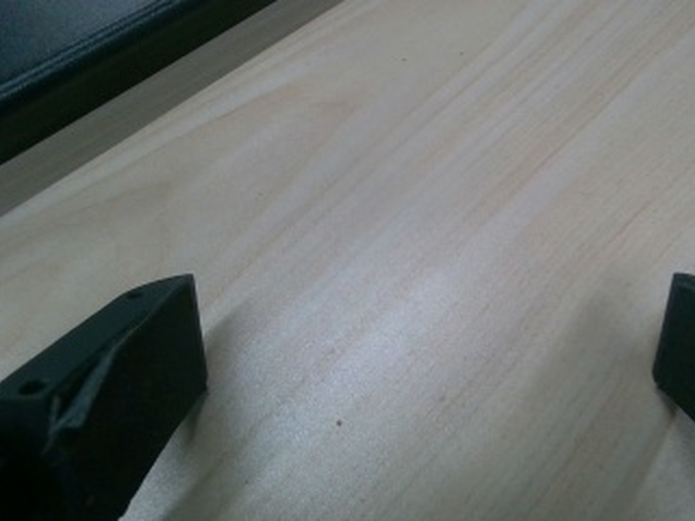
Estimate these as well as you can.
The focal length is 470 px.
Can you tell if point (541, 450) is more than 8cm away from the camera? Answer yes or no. yes
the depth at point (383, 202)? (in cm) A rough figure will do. 16cm
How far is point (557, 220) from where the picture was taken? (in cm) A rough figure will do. 15cm
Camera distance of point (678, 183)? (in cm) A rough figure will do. 15cm
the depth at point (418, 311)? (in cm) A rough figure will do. 14cm
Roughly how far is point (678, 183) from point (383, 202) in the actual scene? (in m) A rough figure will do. 0.10m
